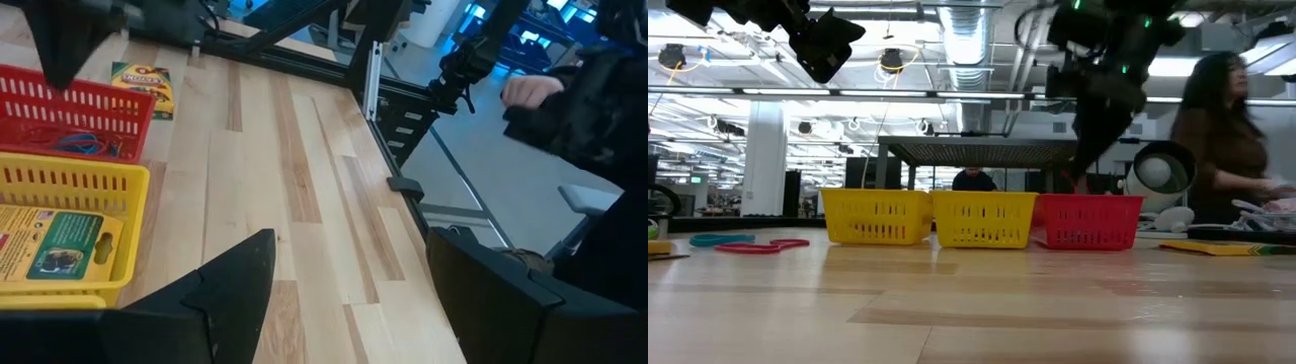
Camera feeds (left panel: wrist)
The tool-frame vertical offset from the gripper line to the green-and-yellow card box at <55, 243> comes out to 2.9 inches down.
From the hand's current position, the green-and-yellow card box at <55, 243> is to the left.
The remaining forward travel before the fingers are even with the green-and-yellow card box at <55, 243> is 4.9 inches.
